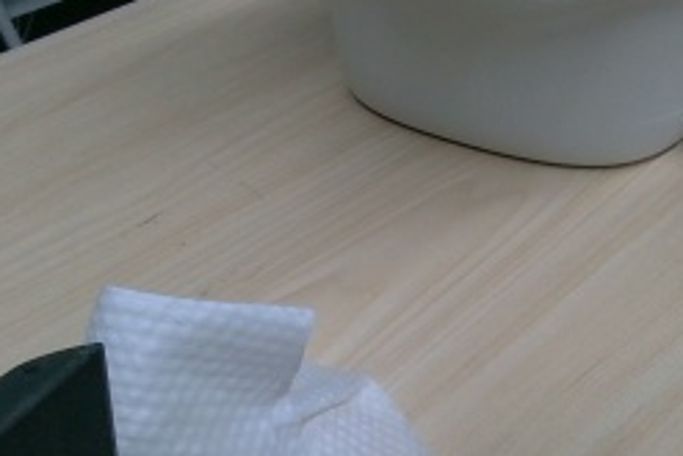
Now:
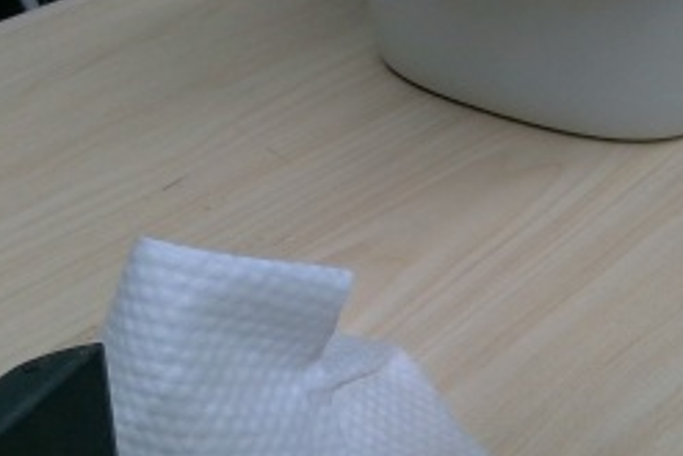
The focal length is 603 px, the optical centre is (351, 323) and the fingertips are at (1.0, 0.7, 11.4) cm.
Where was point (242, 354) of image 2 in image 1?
[209, 394]
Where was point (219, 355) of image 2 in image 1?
[186, 396]
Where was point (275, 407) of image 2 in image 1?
[243, 443]
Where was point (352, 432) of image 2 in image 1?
out of view
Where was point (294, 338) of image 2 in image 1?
[260, 376]
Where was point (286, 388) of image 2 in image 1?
[253, 424]
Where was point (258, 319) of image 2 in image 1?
[223, 359]
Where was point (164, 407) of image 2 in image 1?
[133, 449]
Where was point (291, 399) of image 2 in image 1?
[259, 434]
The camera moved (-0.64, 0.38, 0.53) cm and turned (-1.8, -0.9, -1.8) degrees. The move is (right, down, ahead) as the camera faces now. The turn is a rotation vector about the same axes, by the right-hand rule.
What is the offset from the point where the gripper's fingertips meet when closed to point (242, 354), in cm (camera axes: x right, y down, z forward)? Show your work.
In image 1: (209, 394)
Lens distortion: small
Without the rotation = (209, 394) rotated by (1.8, 0.9, 1.8) degrees = (218, 370)
Parallax in x = 218 − 242 = -24 px
Pixels from centre = 218 − 351 = -133 px
Depth = (focal length × move right − pixels from centre × move ahead) ÷ parallax = (603 × (-0.64) − (-133) × 0.53) ÷ (-24) = (-385.92 − (-70.49)) ÷ (-24) = -315.43 ÷ (-24) = 13.1 cm
Right of the camera = (x − centre x) × depth ÷ focal length = (242 − 351) × 13.1 ÷ 603 = -2.4 cm
Down from the camera = (y − centre y) × depth ÷ focal length = (354 − 323) × 13.1 ÷ 603 = 0.7 cm
From the fingertips = (right, down, depth) − fingertips = (-2.4, 0.7, 13.1) − (1.0, 0.7, 11.4) = (-3.4, 0.0, 1.7) cm
Between the fingers? no
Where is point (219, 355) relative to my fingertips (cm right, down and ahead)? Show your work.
In image 1: (186, 396)
Lens distortion: small
Without the rotation = (186, 396) rotated by (1.8, 0.9, 1.8) degrees = (195, 372)
Parallax in x = 195 − 219 = -24 px
Pixels from centre = 195 − 351 = -156 px
Depth = (focal length × move right − pixels from centre × move ahead) ÷ parallax = (603 × (-0.64) − (-156) × 0.53) ÷ (-24) = (-385.92 − (-82.68)) ÷ (-24) = -303.24 ÷ (-24) = 12.6 cm
Right of the camera = (x − centre x) × depth ÷ focal length = (219 − 351) × 12.6 ÷ 603 = -2.8 cm
Down from the camera = (y − centre y) × depth ÷ focal length = (355 − 323) × 12.6 ÷ 603 = 0.7 cm
From the fingertips = (right, down, depth) − fingertips = (-2.8, 0.7, 12.6) − (1.0, 0.7, 11.4) = (-3.8, 0.0, 1.2) cm
Between the fingers? maybe
